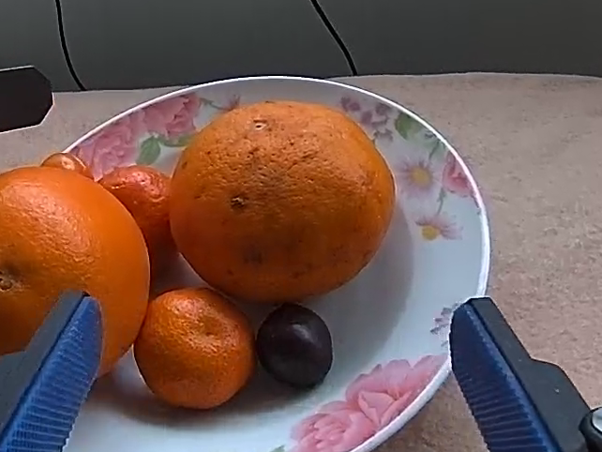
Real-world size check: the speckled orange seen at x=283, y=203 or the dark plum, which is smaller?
the dark plum
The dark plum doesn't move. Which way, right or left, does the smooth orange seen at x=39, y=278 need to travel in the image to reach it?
right
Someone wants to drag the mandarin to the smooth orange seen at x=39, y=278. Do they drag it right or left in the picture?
left
